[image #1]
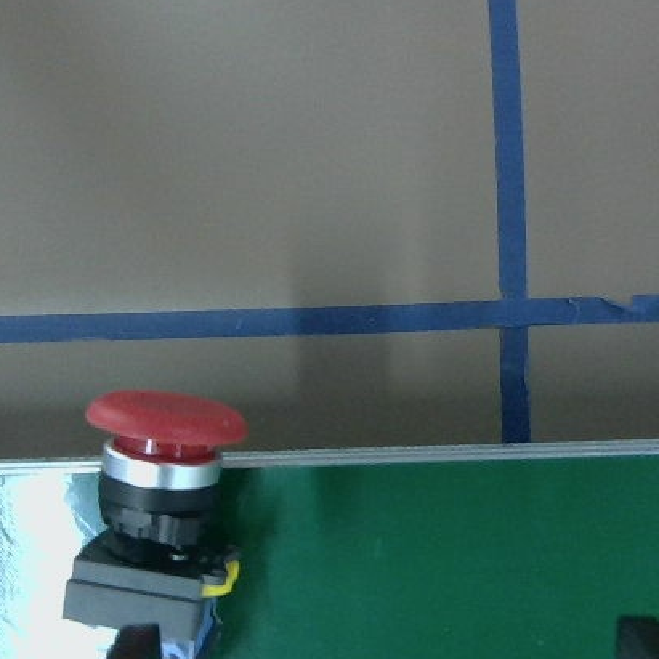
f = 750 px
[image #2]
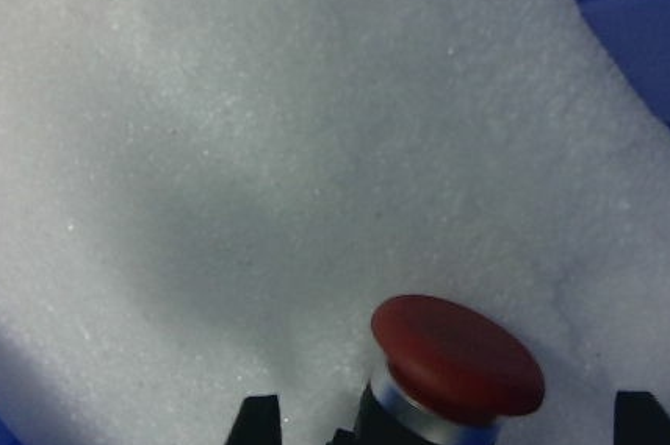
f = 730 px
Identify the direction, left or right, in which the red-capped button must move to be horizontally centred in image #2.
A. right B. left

B.

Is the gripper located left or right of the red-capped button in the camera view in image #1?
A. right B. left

A.

